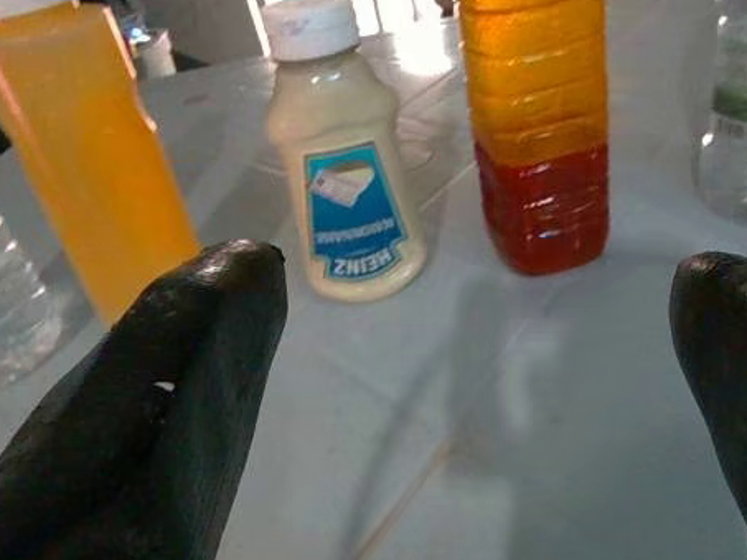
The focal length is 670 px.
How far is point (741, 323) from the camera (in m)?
0.080
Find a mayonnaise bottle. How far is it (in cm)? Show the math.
Pixel: (333, 114)
Endpoints: (283, 158), (393, 137)
Size in pixels = √((393 − 283)² + (158 − 137)²) = 112 px
Physical size ≈ 4.9 cm
Distance from the camera = focal length × physical size / size in pixels = 670 × 4.9 / 112 = 29.3 cm
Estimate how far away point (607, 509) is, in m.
0.213
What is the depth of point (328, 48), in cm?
26.8
